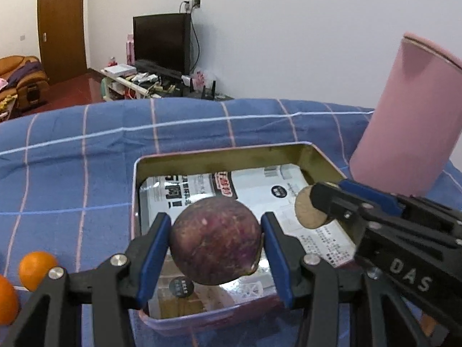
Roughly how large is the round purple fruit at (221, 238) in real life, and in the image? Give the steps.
True size ≈ 4.5 cm
Opposite edges: (171, 256), (259, 225)
Apparent size = √((259 − 171)² + (256 − 225)²) = 93 px
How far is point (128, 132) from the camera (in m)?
0.24
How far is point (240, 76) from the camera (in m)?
1.28
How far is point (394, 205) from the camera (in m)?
0.11
